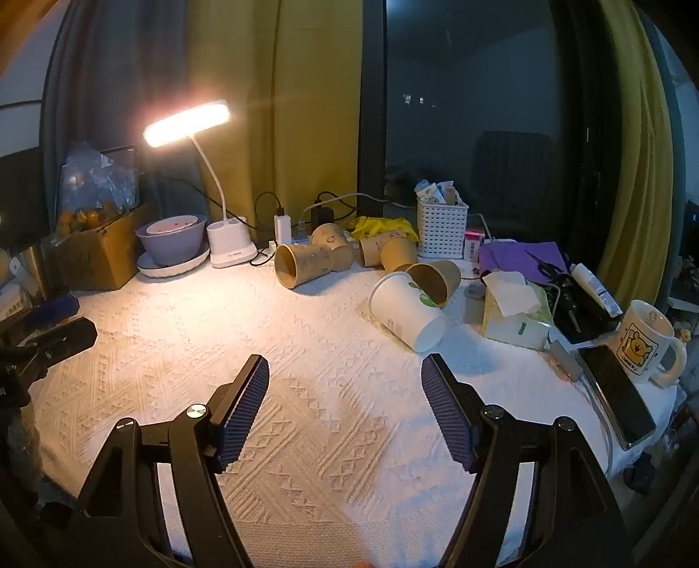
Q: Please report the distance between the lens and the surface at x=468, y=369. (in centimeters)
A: About 27.2 cm from the camera.
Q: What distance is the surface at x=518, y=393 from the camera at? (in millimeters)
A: Looks like 230 mm.
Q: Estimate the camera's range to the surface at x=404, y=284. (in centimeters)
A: 31.5 cm, roughly.
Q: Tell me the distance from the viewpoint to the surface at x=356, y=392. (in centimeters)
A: Roughly 25.5 cm.
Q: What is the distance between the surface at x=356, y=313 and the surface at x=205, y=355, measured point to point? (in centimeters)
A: ~21.3 cm
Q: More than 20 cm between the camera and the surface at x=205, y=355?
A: yes
